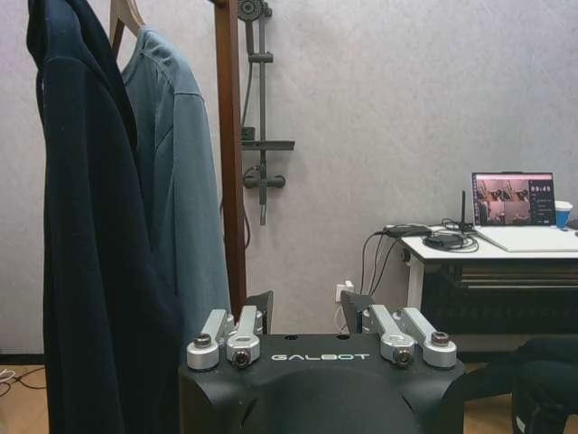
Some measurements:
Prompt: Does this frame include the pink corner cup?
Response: no

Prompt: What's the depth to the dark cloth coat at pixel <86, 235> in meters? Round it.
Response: 0.3 m

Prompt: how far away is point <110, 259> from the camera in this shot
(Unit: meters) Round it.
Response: 0.3 m

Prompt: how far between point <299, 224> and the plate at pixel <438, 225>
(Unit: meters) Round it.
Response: no plate visible

